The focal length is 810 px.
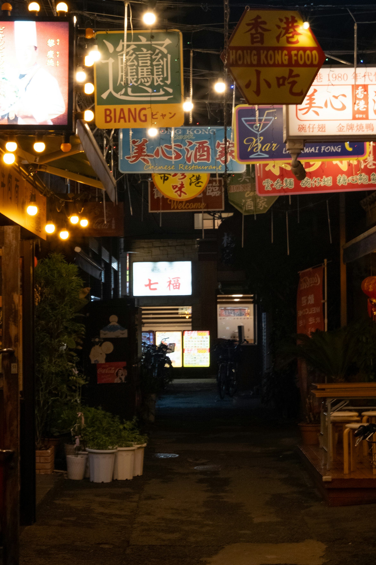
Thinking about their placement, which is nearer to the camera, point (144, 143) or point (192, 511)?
point (192, 511)

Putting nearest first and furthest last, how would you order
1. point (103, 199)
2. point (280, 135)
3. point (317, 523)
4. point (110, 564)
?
1. point (110, 564)
2. point (317, 523)
3. point (280, 135)
4. point (103, 199)

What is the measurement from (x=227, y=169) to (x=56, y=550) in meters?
7.15

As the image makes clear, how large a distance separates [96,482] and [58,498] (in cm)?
111

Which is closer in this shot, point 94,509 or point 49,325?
point 94,509

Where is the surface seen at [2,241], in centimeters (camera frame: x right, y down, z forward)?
(-169, -38, 736)

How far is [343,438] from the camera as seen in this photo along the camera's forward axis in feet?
35.7

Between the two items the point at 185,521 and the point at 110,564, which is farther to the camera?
the point at 185,521

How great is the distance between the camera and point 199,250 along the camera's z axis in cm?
3784

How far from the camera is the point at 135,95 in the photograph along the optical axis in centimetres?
1016

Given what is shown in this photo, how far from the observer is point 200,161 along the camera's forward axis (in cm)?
1311

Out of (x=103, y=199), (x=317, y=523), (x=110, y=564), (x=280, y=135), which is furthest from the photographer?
(x=103, y=199)

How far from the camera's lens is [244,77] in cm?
812

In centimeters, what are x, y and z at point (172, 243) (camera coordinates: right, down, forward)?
(-75, -182, 3818)

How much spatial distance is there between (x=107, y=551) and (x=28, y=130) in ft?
14.9

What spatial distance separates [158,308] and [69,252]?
19874 millimetres

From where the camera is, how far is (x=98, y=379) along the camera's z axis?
52.1 ft

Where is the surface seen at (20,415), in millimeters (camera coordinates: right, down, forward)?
(-1835, 1446, 8843)

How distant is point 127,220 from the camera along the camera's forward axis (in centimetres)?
3693

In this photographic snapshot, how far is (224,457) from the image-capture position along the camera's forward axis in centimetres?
1465

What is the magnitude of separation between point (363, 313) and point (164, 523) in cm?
962

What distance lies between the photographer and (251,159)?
37.4 feet

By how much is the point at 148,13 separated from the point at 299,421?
11.4 metres
